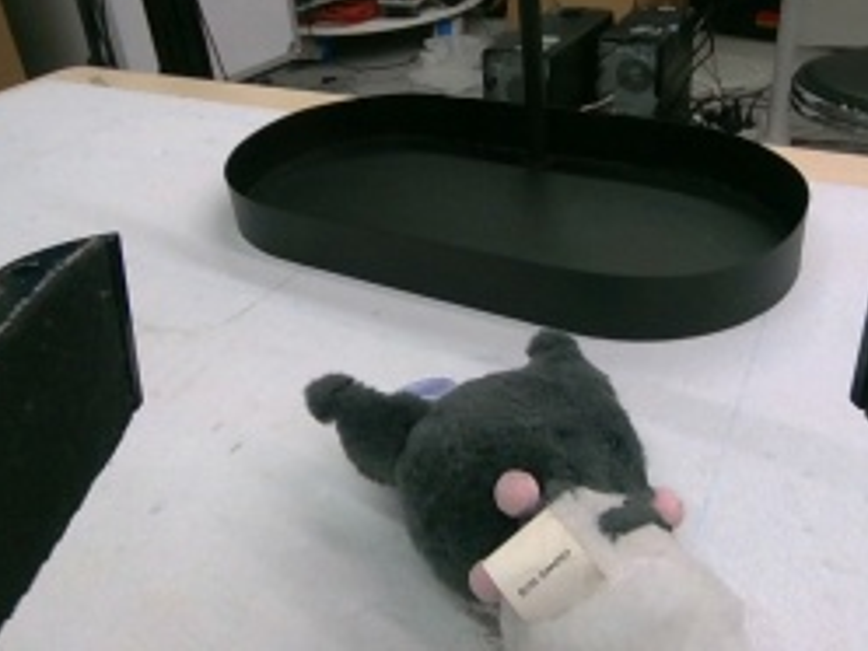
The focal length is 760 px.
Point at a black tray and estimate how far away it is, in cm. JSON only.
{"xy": [628, 239], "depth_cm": 35.9}
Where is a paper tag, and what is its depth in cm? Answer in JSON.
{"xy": [544, 572], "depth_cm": 14.3}
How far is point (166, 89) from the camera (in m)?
0.702
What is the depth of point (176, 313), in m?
0.344
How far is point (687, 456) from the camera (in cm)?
24.2
